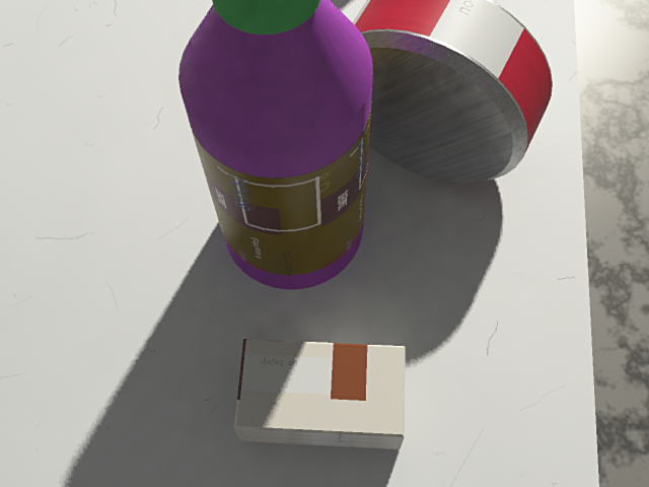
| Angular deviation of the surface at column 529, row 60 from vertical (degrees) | 42 |
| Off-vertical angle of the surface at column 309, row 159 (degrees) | 0 |
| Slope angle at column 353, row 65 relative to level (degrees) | 61 |
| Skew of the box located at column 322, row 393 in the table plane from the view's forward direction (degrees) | 85 |
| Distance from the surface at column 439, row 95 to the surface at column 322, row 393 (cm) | 11.6 |
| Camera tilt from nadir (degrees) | 26 |
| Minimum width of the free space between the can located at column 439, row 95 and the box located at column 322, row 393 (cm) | 8.0 |
